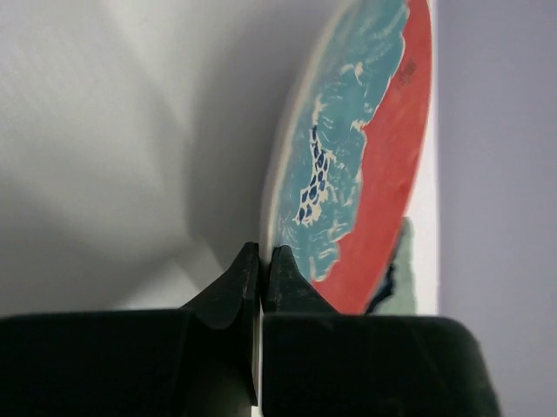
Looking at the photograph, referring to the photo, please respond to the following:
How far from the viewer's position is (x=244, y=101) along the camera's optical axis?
0.502 ft

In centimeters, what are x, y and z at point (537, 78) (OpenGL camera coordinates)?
(27.1, 14.2, -35.5)

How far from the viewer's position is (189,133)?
0.435 feet

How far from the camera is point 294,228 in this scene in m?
0.173

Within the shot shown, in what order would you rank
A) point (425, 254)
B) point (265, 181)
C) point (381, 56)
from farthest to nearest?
point (425, 254) → point (381, 56) → point (265, 181)

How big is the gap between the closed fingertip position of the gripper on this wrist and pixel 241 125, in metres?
0.058

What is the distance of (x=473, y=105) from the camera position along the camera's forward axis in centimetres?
40.7

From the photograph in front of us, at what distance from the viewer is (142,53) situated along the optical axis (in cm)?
11.3

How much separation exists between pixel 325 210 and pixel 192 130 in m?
0.094

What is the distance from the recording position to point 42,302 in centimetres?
10.0

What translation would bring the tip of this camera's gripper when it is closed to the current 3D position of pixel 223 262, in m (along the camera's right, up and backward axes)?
(-0.021, -0.007, -0.009)

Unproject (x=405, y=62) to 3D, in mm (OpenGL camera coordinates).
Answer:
(76, 93, -207)

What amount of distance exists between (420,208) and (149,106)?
14.93 inches

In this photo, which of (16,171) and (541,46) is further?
(541,46)

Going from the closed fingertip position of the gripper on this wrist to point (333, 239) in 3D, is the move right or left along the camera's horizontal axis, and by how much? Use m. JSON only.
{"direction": "right", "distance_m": 0.039}

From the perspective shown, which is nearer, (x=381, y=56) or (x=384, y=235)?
(x=381, y=56)

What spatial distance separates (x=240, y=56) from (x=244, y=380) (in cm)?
13.0

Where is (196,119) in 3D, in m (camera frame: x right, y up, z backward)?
(-0.033, 0.037, -0.134)

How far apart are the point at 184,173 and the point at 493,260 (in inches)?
21.90

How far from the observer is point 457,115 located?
0.425 m

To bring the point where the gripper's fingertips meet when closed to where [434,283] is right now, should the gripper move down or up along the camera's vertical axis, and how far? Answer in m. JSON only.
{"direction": "down", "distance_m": 0.101}

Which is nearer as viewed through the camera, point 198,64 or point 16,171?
point 16,171

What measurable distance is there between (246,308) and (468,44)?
417 millimetres

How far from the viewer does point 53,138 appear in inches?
3.79

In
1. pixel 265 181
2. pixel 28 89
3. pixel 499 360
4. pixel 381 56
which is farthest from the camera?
pixel 499 360

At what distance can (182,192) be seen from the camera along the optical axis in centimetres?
13.4

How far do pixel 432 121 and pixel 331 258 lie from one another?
299 millimetres
